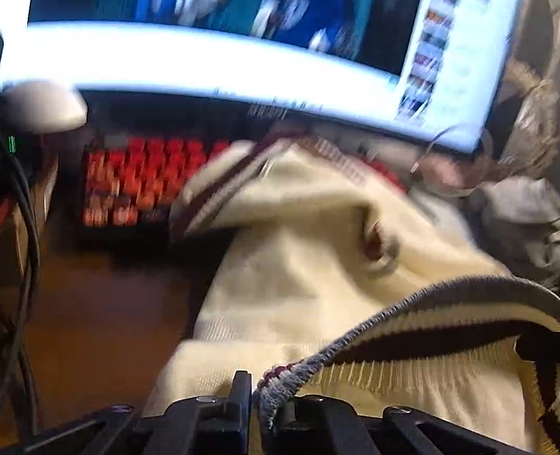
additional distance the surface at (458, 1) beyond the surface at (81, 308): 15.8 cm
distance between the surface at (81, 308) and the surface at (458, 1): 50.9 cm
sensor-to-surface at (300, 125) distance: 42.3 cm
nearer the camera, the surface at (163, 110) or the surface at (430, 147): The surface at (163, 110)
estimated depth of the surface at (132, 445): 7.7 cm
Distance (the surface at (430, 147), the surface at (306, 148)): 22.8 cm
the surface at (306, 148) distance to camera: 33.3 cm
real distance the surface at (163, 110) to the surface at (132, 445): 35.3 cm
